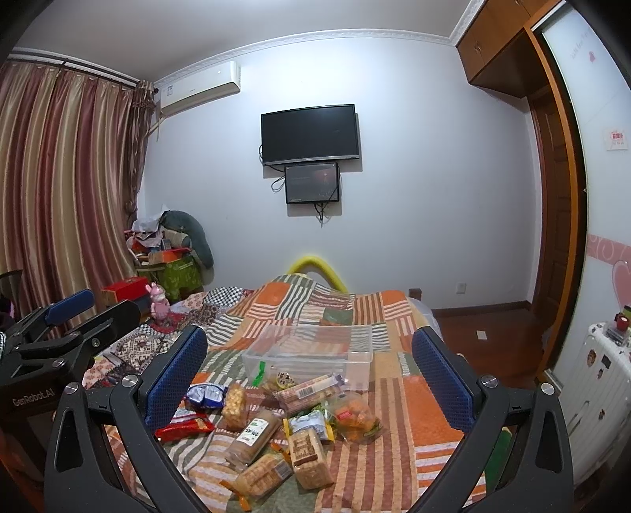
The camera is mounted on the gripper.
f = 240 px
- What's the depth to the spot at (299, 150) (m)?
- 1.647 meters
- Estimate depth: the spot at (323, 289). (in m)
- 1.165 meters
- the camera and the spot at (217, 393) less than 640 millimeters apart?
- yes
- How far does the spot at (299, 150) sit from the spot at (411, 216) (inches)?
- 37.7 inches
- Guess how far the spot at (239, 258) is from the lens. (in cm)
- 197.3 centimeters
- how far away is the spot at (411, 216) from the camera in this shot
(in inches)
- 66.3 inches
